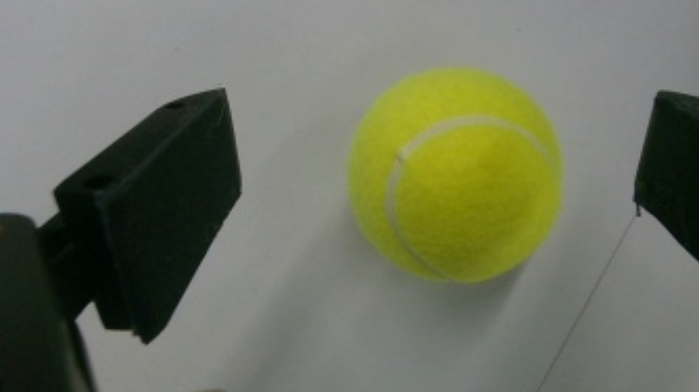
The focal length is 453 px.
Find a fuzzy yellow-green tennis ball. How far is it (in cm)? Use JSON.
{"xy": [455, 174], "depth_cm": 11.2}
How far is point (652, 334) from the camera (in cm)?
16.6
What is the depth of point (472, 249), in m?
0.117
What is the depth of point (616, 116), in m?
0.194
